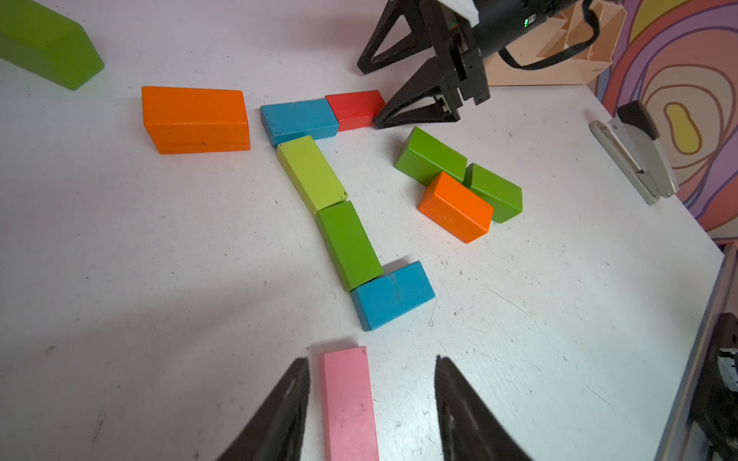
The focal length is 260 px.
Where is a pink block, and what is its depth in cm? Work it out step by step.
Location: (347, 402)
Edge pixels: (321, 409), (372, 403)
Size in the image = √((372 − 321)² + (409 − 403)²) = 51 px
Real size ≈ 3.0 cm
Depth = focal length × real size / size in the image = 260 × 3.0 / 51 = 15.3 cm
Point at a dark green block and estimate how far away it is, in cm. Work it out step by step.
Location: (349, 243)
Edge pixels: (330, 206), (365, 282)
Size in the image = √((365 − 330)² + (282 − 206)²) = 84 px
Real size ≈ 6.0 cm
Depth = focal length × real size / size in the image = 260 × 6.0 / 84 = 18.6 cm
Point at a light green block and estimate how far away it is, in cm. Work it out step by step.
Location: (311, 173)
Edge pixels: (291, 140), (330, 205)
Size in the image = √((330 − 291)² + (205 − 140)²) = 76 px
Real size ≈ 6.0 cm
Depth = focal length × real size / size in the image = 260 × 6.0 / 76 = 20.5 cm
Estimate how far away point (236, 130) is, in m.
0.183
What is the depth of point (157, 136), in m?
0.168
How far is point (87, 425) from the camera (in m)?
0.124
